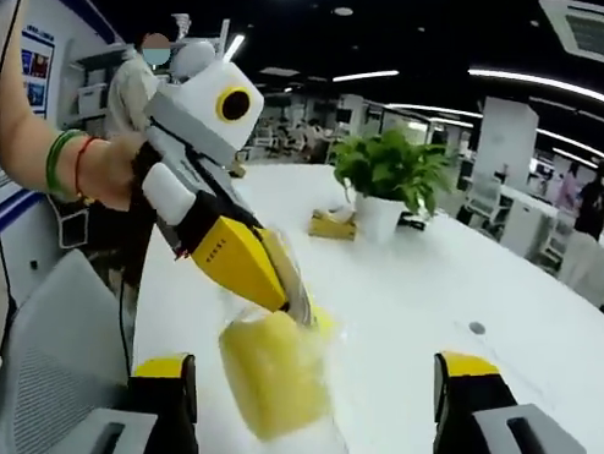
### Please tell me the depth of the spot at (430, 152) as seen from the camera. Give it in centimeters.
66.0 cm

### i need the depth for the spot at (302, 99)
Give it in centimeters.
562.3 cm

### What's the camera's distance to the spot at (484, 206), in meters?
2.702 m

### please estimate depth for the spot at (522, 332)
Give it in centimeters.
37.1 cm

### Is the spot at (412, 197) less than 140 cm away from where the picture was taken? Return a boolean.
true

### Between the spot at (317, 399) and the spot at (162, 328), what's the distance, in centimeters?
36.5 cm

